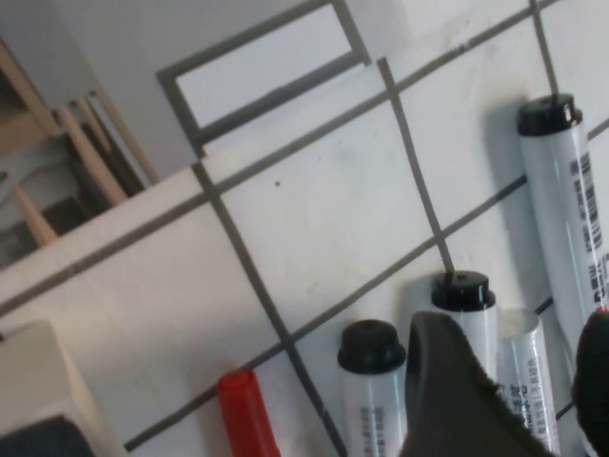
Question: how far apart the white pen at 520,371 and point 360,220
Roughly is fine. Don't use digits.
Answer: Two inches.

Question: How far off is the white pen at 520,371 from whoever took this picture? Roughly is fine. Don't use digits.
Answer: Five inches.

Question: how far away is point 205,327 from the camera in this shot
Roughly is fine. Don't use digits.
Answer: Four inches.

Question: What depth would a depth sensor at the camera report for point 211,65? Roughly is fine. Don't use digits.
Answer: Four inches.

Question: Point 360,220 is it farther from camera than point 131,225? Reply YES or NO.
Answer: YES.

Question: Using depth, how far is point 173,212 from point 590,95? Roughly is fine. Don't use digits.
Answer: Four inches.

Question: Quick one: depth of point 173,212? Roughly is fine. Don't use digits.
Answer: Four inches.

